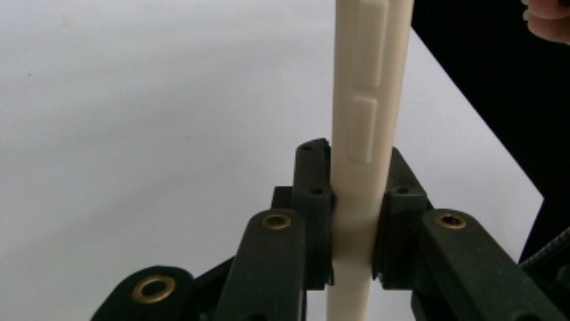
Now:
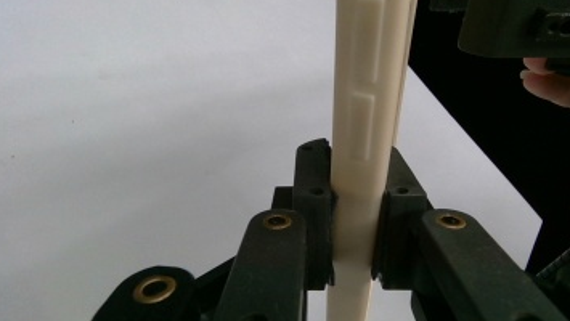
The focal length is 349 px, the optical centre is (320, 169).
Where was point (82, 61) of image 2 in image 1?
[44, 9]
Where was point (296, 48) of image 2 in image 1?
[290, 7]
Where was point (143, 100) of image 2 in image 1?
[116, 57]
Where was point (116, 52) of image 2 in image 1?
[85, 0]
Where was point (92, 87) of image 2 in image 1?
[55, 40]
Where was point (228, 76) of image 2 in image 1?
[214, 34]
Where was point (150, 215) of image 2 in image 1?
[122, 185]
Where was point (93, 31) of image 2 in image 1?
out of view
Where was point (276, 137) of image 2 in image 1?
[266, 103]
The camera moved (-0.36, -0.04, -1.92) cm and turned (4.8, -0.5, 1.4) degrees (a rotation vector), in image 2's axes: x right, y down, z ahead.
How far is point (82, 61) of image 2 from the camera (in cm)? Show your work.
Match in image 1: (44, 9)
Lens distortion: small
Without the rotation = (44, 9) rotated by (-4.8, 0.5, -1.4) degrees = (55, 50)
Disparity in x = 55 − 82 = -27 px
Pixels from centre = 55 − 320 = -265 px
Depth = (focal length × move right − pixels from centre × move ahead) ÷ disparity = (349 × (-0.36) − (-265) × (-1.92)) ÷ (-27) = (-125.64 − 508.8) ÷ (-27) = -634.44 ÷ (-27) = 23.5 cm
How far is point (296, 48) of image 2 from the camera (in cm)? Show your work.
Match in image 1: (290, 7)
Lens distortion: small
Without the rotation = (290, 7) rotated by (-4.8, 0.5, -1.4) degrees = (291, 42)
Disparity in y = 42 − 48 = -6 px, too small to triangulate
Estimated depth ≈ 38.0 cm
